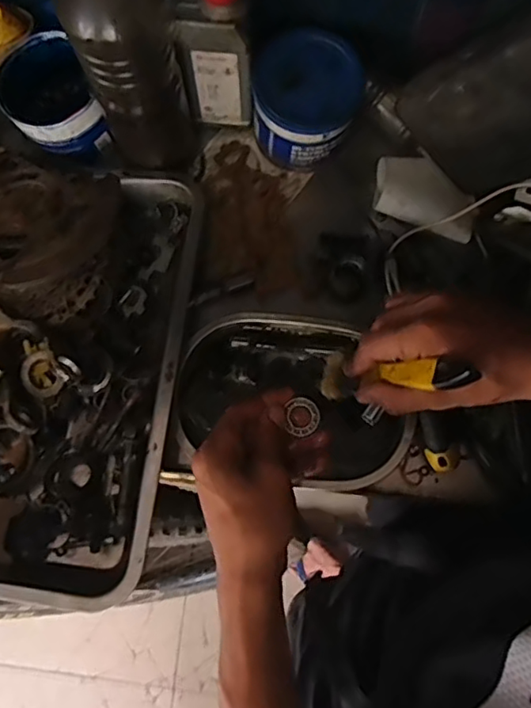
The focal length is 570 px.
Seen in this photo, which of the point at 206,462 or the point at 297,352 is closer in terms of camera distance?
the point at 206,462

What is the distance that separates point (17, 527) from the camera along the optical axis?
0.492 m

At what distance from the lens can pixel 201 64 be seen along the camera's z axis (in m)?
0.506

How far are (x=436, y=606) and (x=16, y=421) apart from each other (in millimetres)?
360

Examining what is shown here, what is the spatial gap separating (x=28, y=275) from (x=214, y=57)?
0.833ft

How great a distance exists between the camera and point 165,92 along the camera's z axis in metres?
0.475

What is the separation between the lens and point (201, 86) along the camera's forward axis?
0.540 m

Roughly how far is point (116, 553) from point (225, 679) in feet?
0.571

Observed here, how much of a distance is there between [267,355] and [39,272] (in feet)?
0.717

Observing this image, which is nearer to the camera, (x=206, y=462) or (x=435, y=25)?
(x=206, y=462)

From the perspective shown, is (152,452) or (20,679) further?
(20,679)

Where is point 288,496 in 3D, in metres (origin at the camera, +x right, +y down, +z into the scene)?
(0.016, 0.099, 0.402)

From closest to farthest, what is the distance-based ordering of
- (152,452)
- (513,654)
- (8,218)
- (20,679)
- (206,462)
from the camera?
(513,654)
(206,462)
(152,452)
(8,218)
(20,679)

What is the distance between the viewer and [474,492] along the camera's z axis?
0.524 meters

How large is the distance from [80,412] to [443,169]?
431mm

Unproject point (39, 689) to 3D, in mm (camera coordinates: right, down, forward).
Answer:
(-504, 745, 1304)

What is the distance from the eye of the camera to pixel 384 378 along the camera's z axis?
0.431 metres

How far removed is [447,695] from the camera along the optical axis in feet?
1.099

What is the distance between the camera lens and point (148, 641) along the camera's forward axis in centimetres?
132.5

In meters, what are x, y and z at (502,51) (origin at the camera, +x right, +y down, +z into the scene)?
(0.181, -0.232, 0.428)

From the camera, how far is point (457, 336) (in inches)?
15.29

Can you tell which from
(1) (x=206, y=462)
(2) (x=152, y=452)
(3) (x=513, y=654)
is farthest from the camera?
(2) (x=152, y=452)

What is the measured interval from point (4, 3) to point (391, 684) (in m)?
0.660
